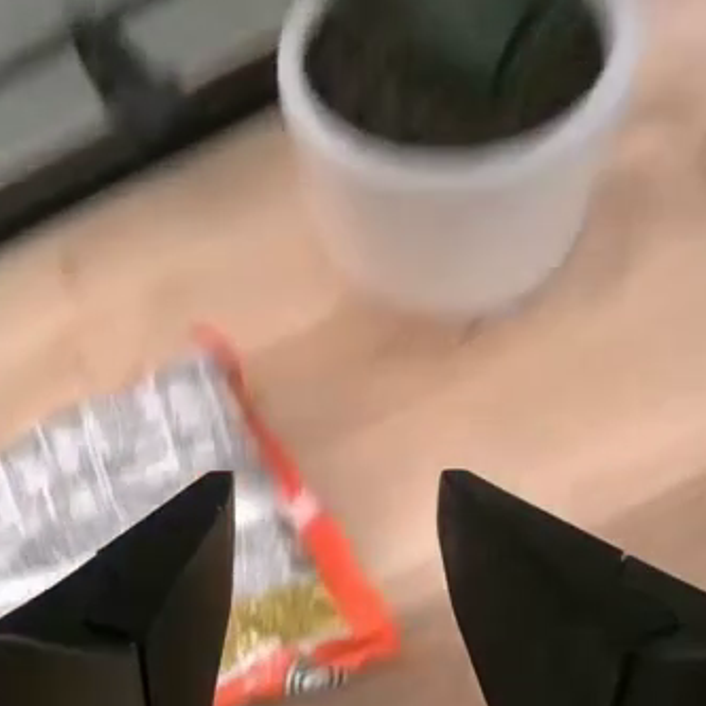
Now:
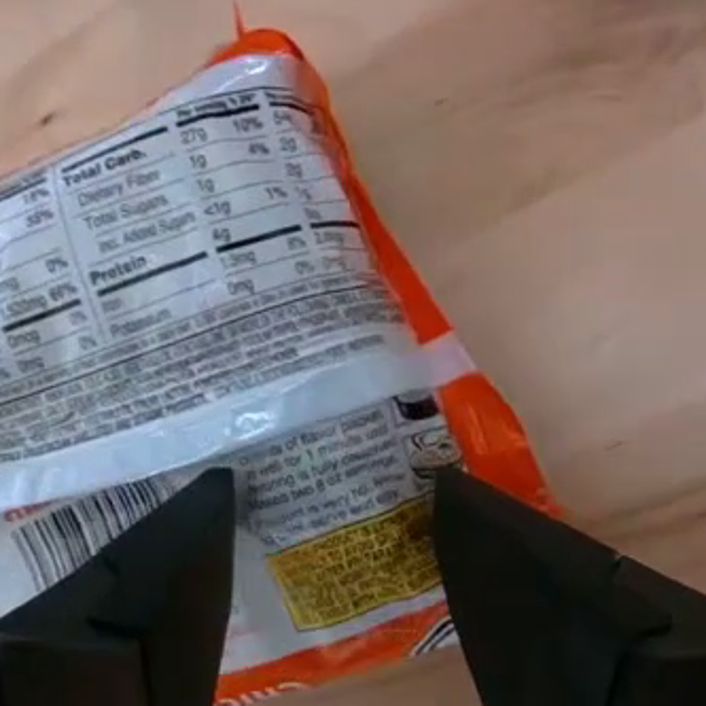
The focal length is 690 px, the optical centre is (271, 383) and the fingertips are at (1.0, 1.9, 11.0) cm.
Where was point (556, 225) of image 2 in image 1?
[378, 441]
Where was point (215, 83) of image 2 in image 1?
[178, 361]
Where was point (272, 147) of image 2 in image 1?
[209, 395]
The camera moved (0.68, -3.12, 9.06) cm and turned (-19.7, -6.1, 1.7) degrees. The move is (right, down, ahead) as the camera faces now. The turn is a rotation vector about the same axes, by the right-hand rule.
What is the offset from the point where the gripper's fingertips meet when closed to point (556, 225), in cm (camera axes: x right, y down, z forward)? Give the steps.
In image 1: (378, 441)
Lens distortion: small
Corrected for the turn = (378, 441) rotated by (19.7, 6.1, -1.7) degrees = (458, 193)
Parallax in x = 458 - 556 = -98 px
Pixels from centre = 458 - 271 = 187 px
Depth = (focal length * move right - pixels from centre * move ahead) / parallax = (690 * 0.68 - 187 * 9.06) / (-98) = (469.2 - 1694.22) / (-98) = -1225.02 / (-98) = 12.5 cm
Right of the camera = (x - centre x) * depth / focal length = (556 - 271) * 12.5 / 690 = 5.2 cm
Down from the camera = (y - centre y) * depth / focal length = (225 - 383) * 12.5 / 690 = -2.9 cm
Offset = (right, down, depth) - fingertips = (5.2, -2.9, 12.5) - (1.0, 1.9, 11.0) = (4.2, -4.8, 1.5) cm
If I closed now, would that point be between the fingertips? no
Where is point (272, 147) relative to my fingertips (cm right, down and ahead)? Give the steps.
In image 1: (209, 395)
Lens distortion: small
Corrected for the turn = (209, 395) rotated by (19.7, 6.1, -1.7) degrees = (279, 151)
Parallax in x = 279 - 272 = 7 px, too small to triangulate
Estimated depth ≈ 10.8 cm
Right of the camera = (x - centre x) * depth / focal length = (272 - 271) * 10.8 / 690 = 0.0 cm
Down from the camera = (y - centre y) * depth / focal length = (147 - 383) * 10.8 / 690 = -3.7 cm
Offset = (right, down, depth) - fingertips = (0.0, -3.7, 10.8) - (1.0, 1.9, 11.0) = (-1.0, -5.6, -0.2) cm
If I closed now, would that point be between the fingertips? no
